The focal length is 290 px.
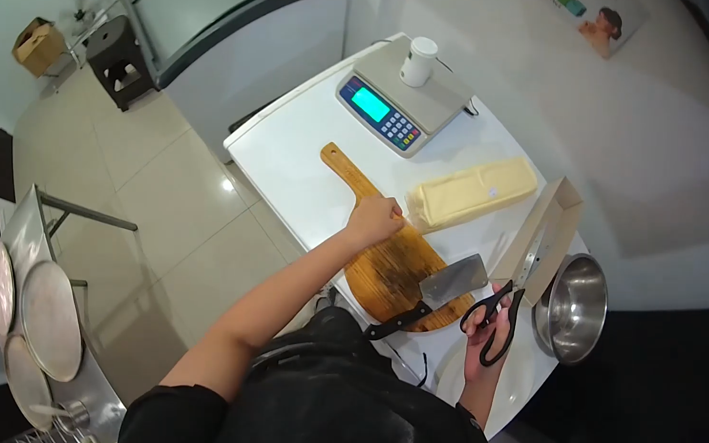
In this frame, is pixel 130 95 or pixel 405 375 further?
pixel 130 95

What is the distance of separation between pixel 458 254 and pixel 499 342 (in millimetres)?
263

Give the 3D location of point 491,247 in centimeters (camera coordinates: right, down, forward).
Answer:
(29.1, 5.2, 57.0)

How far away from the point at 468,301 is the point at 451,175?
0.24 m

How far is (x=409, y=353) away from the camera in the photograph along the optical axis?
0.51 meters

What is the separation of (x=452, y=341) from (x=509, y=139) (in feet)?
1.59

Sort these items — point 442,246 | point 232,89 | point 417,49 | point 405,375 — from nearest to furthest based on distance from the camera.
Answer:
1. point 417,49
2. point 405,375
3. point 442,246
4. point 232,89

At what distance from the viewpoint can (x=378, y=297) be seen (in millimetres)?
505

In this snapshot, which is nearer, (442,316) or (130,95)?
(442,316)

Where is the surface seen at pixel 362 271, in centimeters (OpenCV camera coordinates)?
(1.5, 8.8, 51.1)

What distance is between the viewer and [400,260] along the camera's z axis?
0.53m

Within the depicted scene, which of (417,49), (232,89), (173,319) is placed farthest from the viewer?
(173,319)

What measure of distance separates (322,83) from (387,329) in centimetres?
51.5

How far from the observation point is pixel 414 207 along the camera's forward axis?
508mm

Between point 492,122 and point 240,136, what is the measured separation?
22.77 inches

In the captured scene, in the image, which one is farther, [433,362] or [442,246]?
[442,246]

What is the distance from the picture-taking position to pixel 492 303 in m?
0.35

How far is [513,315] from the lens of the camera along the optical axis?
0.32 metres

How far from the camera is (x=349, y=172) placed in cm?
55.0

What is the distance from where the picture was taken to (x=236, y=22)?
62.6cm

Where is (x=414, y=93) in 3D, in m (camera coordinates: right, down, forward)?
(0.128, -0.264, 0.558)

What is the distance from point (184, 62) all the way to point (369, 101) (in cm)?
56.2

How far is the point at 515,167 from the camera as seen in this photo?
53.2cm
